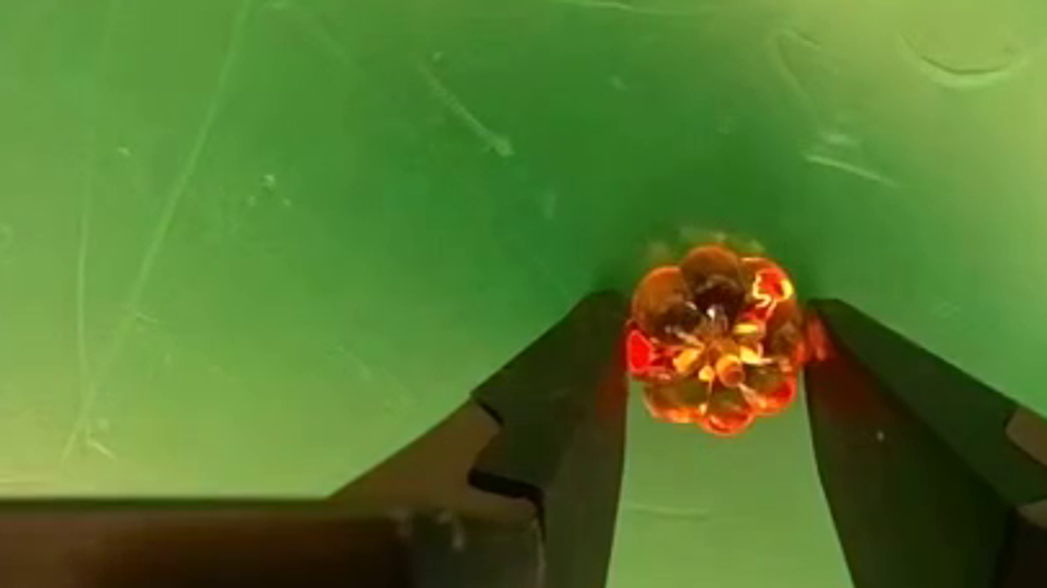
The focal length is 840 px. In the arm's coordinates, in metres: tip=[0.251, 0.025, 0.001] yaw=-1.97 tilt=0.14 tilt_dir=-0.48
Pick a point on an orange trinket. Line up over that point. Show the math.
Orange trinket: at (715, 339)
Spot straight below the gripper: (722, 331)
Gap right in the picture ≈ -0.003 m
Gap up in the picture ≈ 0.004 m
Picture right, in the arm's axes = (cos(yaw), sin(yaw)) = (cos(-1.97), sin(-1.97)) = (-0.389, -0.921)
Picture up, in the arm's axes = (-sin(yaw), cos(yaw)) = (0.921, -0.389)
Move = gap right * picture right + gap up * picture up = -0.003 * (-0.389, -0.921) + 0.004 * (0.921, -0.389) = (0.005, 0.001) m
Target = tip + move = (0.251, 0.025) + (0.005, 0.001) = (0.256, 0.026) m
Distance to move = sqrt(0.005^2 + 0.001^2) = 0.005 m
Already lined up (within 0.02 m)? 0.005 < 0.02, so yes
